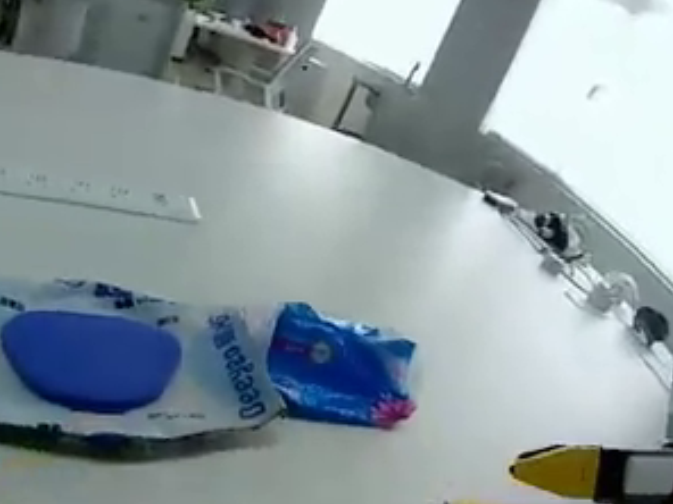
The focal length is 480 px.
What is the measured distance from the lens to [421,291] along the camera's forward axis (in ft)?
1.93

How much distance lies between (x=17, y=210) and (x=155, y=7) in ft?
4.35

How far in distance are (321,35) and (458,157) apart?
226.1 centimetres

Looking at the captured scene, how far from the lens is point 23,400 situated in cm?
19.9

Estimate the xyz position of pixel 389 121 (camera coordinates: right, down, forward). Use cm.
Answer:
(39.6, -89.9, 324.2)

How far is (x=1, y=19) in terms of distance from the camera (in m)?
2.14

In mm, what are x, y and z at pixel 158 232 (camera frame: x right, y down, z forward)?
(-161, -19, 415)

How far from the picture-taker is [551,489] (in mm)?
218

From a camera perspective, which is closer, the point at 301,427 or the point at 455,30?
the point at 301,427

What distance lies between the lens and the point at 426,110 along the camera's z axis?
3023 mm

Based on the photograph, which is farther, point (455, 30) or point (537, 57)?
point (455, 30)

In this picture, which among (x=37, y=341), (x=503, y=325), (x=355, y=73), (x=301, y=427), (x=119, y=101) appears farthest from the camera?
(x=355, y=73)

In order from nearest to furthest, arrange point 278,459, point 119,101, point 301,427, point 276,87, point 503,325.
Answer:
point 278,459, point 301,427, point 503,325, point 119,101, point 276,87

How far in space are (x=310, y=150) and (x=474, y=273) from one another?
381mm

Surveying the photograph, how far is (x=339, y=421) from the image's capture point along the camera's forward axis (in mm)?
321

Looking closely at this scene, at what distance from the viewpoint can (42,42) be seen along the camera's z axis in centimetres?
125.2

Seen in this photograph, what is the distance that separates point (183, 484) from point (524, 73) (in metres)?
2.83

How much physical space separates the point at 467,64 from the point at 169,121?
8.357ft

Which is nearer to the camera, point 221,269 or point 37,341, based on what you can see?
point 37,341

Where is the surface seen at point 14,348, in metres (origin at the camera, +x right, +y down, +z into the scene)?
(-0.175, 0.051, 0.217)

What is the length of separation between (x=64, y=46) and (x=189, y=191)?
1.22 m

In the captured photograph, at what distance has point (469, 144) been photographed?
2.73 metres

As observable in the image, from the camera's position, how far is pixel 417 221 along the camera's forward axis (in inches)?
33.24
